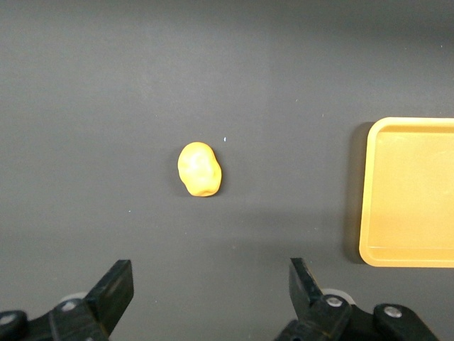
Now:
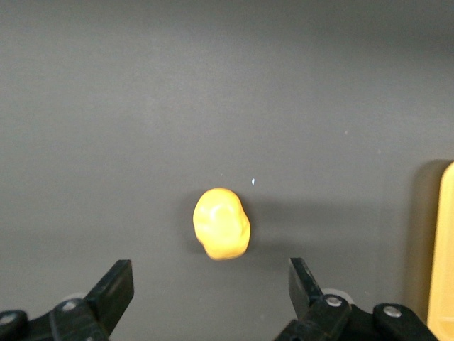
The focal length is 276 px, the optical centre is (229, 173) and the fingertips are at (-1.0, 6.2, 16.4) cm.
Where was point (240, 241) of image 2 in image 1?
[213, 181]
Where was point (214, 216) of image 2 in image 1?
[193, 161]
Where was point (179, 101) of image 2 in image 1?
[167, 77]
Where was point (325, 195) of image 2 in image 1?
[280, 150]
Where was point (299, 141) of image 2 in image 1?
[260, 107]
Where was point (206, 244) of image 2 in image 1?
[188, 184]
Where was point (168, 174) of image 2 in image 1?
[159, 133]
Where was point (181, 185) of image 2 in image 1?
[168, 142]
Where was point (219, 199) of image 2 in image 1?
[197, 150]
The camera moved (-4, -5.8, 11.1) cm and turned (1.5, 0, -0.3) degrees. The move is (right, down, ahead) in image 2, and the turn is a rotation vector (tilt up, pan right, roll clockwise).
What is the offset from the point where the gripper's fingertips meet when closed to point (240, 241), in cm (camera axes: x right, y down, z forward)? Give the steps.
In image 1: (213, 181)
Lens distortion: small
With the camera's turn undone = (213, 181) rotated by (-1.5, 0, 0.3) degrees = (213, 188)
Disparity in y = 188 - 241 = -53 px
Pixels from centre = 188 - 173 = 15 px
Depth = (focal length * move down - pixels from centre * move ahead) / disparity = (276 * (-5.8) - 15 * 11.1) / (-53) = (-1600.8 - 166.5) / (-53) = -1767.3 / (-53) = 33.3 cm
Right of the camera = (x - centre x) * depth / focal length = (240 - 229) * 33.3 / 276 = 1.3 cm
Down from the camera = (y - centre y) * depth / focal length = (241 - 173) * 33.3 / 276 = 8.2 cm
From the fingertips = (right, down, depth) - fingertips = (1.3, 8.2, 33.3) - (-1.0, 6.2, 16.4) = (2.3, 2.0, 16.9) cm
Between the fingers? no
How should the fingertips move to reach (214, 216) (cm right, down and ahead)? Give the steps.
In image 1: (193, 161)
Lens distortion: small
With the camera's turn undone = (193, 161) rotated by (-1.5, 0, 0.3) degrees = (193, 168)
Disparity in y = 168 - 216 = -48 px
Pixels from centre = 168 - 173 = -5 px
Depth = (focal length * move down - pixels from centre * move ahead) / disparity = (276 * (-5.8) - (-5) * 11.1) / (-48) = (-1600.8 - (-55.5)) / (-48) = -1545.3 / (-48) = 32.2 cm
Right of the camera = (x - centre x) * depth / focal length = (214 - 229) * 32.2 / 276 = -1.8 cm
Down from the camera = (y - centre y) * depth / focal length = (216 - 173) * 32.2 / 276 = 5.0 cm
From the fingertips = (right, down, depth) - fingertips = (-1.8, 5.0, 32.2) - (-1.0, 6.2, 16.4) = (-0.8, -1.2, 15.8) cm
Between the fingers? no
